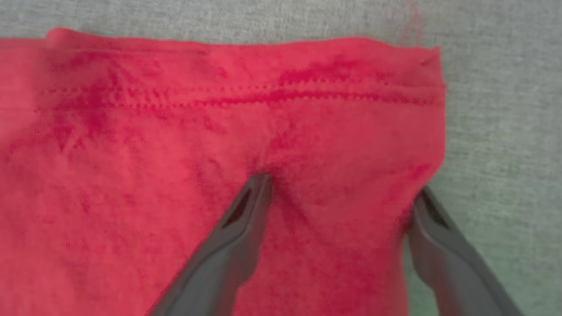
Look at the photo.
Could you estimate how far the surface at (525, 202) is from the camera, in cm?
9.9 centimetres, roughly.
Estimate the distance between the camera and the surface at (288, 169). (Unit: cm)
The camera is 11.6 centimetres from the surface at (288, 169).
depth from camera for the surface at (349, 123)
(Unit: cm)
Close to 10.4 centimetres.
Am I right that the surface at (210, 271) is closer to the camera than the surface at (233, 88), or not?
Yes
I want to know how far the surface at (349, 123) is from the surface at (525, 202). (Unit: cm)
Somewhere around 6.5 centimetres.
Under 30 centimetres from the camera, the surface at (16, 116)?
Yes
